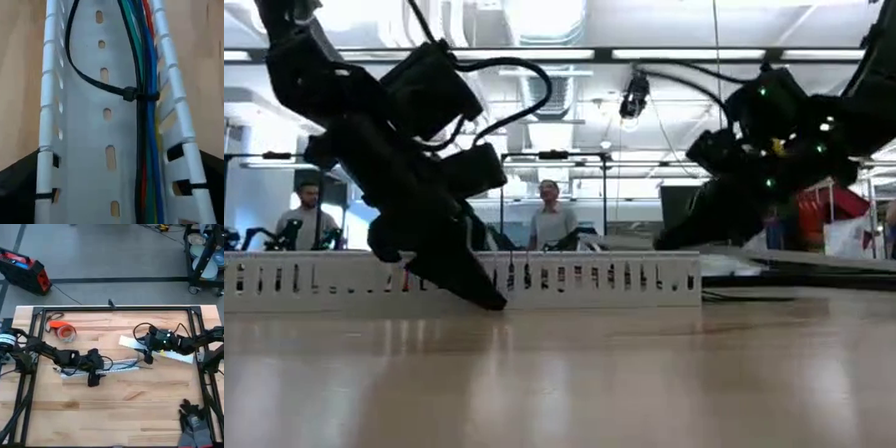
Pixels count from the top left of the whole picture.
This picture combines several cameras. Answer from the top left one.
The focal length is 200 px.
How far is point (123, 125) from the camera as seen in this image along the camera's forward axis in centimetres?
11.8

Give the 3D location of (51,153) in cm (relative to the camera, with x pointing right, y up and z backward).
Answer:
(-2.4, -1.7, -7.8)

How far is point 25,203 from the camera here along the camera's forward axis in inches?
2.39

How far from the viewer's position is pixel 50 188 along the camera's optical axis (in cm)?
7.5

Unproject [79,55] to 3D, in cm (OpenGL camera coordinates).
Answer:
(-2.1, 3.6, -12.8)

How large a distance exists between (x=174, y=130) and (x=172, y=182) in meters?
0.024

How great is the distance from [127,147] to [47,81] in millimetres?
57

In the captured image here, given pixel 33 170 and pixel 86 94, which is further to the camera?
pixel 86 94

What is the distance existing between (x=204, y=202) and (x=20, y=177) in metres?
0.064

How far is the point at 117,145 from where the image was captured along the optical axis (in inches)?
4.51

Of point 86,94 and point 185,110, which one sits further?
point 86,94

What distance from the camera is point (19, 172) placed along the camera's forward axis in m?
0.067

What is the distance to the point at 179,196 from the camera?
0.084m

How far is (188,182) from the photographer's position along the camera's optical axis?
8.1 cm

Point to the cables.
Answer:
[143,124]

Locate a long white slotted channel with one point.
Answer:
[97, 124]

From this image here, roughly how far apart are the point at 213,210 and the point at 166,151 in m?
0.030

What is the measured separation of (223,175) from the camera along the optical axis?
0.070 metres

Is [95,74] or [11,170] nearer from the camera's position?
[11,170]

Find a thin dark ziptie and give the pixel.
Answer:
[129,94]
